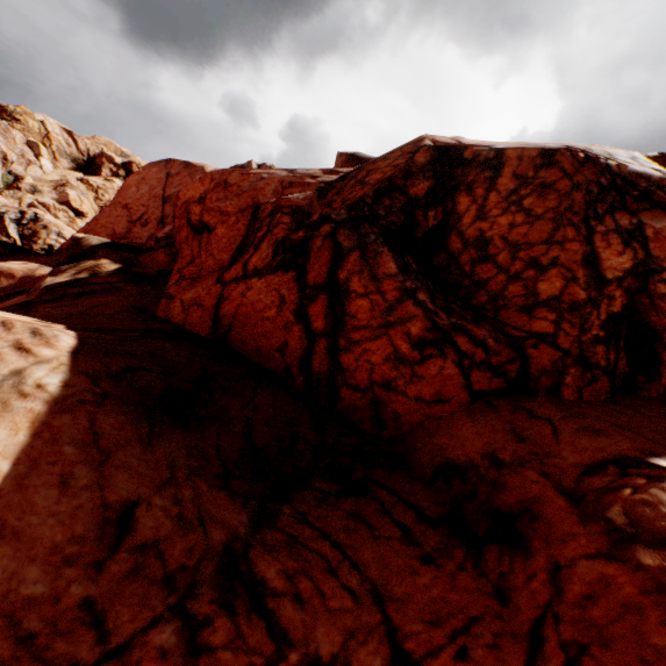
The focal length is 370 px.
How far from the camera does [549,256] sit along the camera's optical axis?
7.93 meters

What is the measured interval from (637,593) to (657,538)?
0.87m

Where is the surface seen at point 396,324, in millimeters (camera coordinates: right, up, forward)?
(1426, 202, 8287)

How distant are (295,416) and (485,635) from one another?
4795 mm

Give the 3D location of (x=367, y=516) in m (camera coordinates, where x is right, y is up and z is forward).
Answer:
(0.57, -2.97, 6.19)

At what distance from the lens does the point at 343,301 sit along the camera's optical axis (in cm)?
885

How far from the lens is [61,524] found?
4406 mm

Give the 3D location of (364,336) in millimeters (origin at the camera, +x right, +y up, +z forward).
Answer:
(723, -58, 8546)

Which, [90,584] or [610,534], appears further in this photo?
[610,534]

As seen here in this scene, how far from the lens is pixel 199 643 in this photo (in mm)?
4523

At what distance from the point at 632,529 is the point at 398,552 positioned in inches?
124

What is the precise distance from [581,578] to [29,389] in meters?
7.85

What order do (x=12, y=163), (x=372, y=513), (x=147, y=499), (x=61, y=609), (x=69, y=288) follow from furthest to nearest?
(x=12, y=163)
(x=69, y=288)
(x=372, y=513)
(x=147, y=499)
(x=61, y=609)

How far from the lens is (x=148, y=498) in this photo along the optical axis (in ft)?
16.2

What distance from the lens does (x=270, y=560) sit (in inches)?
199

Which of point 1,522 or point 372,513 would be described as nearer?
point 1,522

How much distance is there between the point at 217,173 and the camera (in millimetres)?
12769

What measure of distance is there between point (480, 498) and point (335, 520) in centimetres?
257

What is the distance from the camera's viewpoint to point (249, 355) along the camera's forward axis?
34.4 ft

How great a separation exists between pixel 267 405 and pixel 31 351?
14.1ft

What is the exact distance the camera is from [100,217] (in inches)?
1189

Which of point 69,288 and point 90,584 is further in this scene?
point 69,288

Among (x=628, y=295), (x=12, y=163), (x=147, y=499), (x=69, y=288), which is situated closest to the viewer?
(x=147, y=499)
